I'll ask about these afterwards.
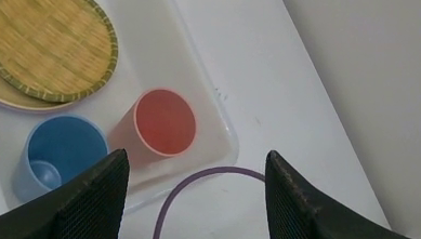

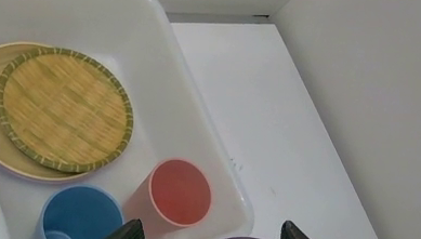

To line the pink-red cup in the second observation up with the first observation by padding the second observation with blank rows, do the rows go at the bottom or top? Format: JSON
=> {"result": "bottom"}
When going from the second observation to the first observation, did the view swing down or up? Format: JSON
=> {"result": "down"}
